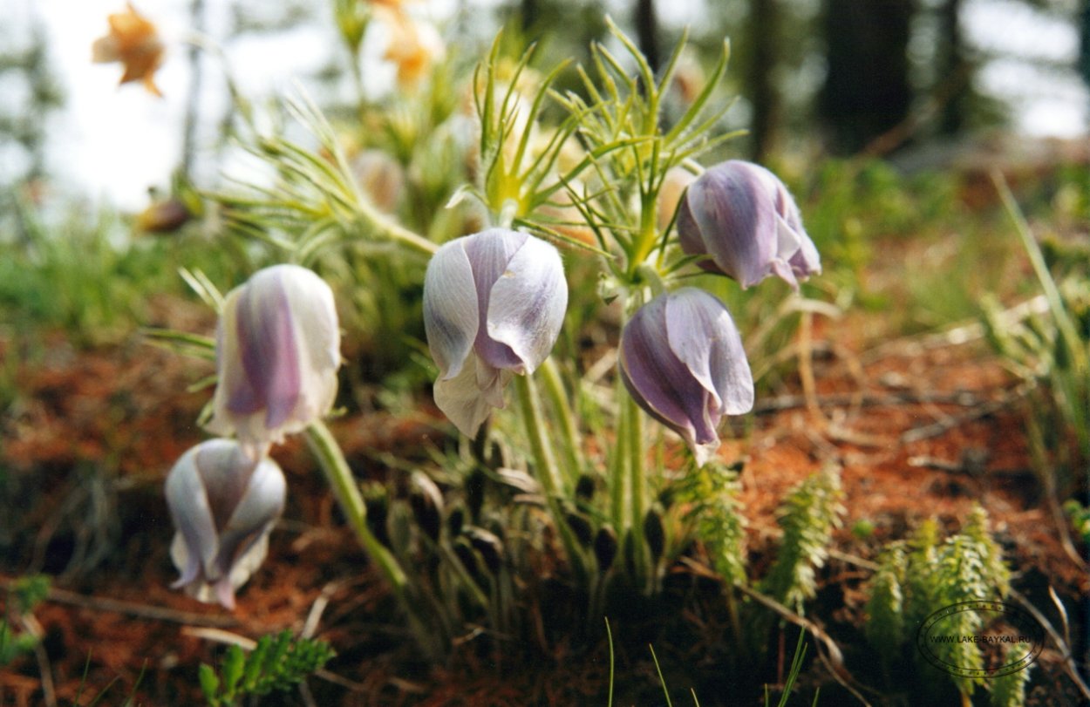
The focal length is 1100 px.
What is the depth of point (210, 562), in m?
0.286
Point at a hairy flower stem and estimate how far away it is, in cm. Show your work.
Pixel: (362, 532)
Edge pixels: (312, 423), (436, 656)
Apparent size = √((436 - 312)² + (656 - 423)²) = 264 px
Real size ≈ 7.4 cm
Depth = focal length × real size / apparent size = 1100 × 7.4 / 264 = 30.8 cm
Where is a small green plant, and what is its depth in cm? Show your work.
Pixel: (936, 589)
Edge pixels: (890, 663), (984, 513)
Apparent size = √((984 - 890)² + (663 - 513)²) = 177 px
Real size ≈ 4.5 cm
Depth = focal length × real size / apparent size = 1100 × 4.5 / 177 = 28.0 cm
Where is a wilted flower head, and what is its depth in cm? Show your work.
Pixel: (489, 318)
Edge pixels: (457, 424), (515, 231)
Apparent size = √((515 - 457)² + (424 - 231)²) = 202 px
Real size ≈ 4.3 cm
Depth = focal length × real size / apparent size = 1100 × 4.3 / 202 = 23.4 cm
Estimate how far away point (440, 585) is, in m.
0.313
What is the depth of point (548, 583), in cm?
31.6
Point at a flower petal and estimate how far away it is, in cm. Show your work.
Pixel: (267, 349)
Edge pixels: (265, 270), (269, 427)
Apparent size = √((269 - 265)² + (427 - 270)²) = 157 px
Real size ≈ 3.6 cm
Depth = focal length × real size / apparent size = 1100 × 3.6 / 157 = 25.2 cm
